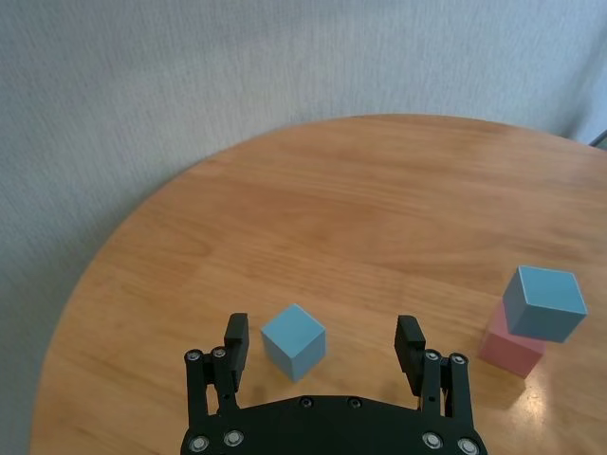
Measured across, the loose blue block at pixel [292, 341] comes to 1.7 inches.
